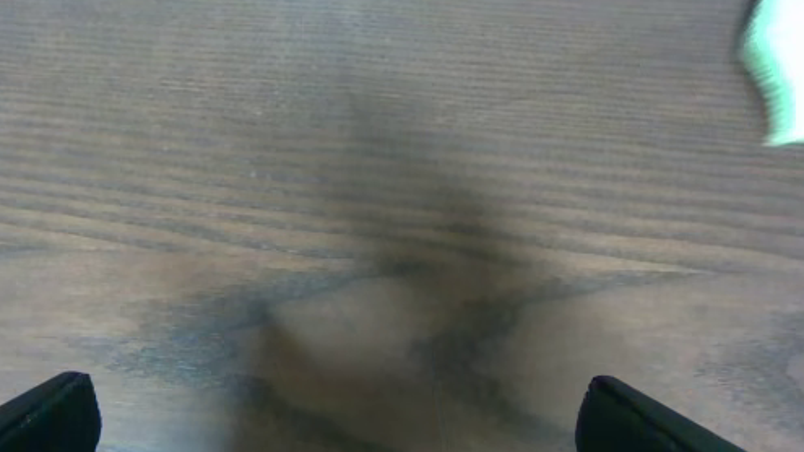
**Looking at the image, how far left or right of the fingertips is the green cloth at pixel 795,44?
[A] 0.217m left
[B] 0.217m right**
B

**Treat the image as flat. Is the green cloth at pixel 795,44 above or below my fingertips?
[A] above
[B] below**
A

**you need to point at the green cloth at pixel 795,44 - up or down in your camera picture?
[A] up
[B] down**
A

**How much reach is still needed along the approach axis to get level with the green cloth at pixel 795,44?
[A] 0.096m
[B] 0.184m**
B

